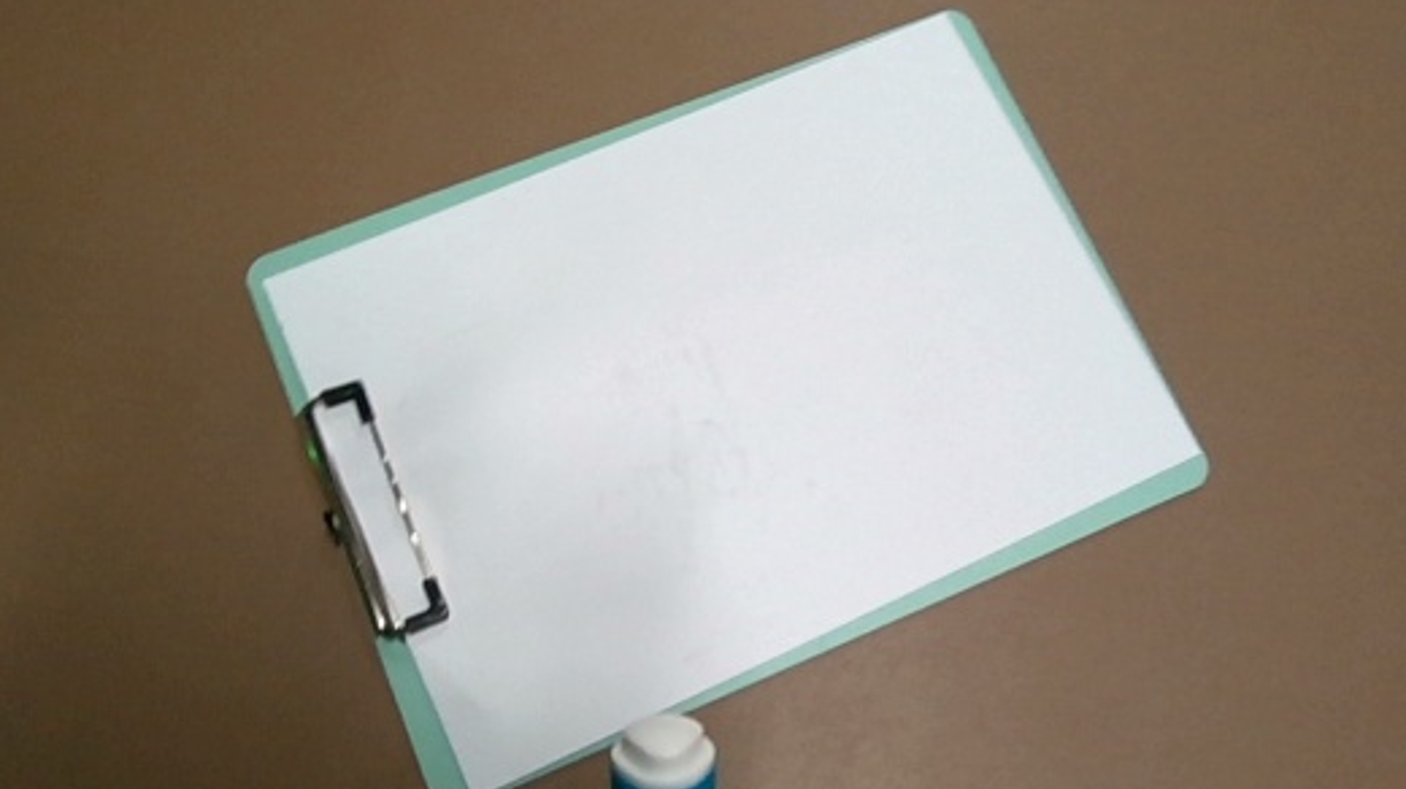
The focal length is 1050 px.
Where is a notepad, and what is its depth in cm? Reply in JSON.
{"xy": [744, 374], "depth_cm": 39.7}
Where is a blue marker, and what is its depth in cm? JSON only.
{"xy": [661, 760], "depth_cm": 14.9}
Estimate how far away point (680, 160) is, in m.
0.42
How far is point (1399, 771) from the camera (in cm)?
37.8
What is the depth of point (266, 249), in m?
0.40
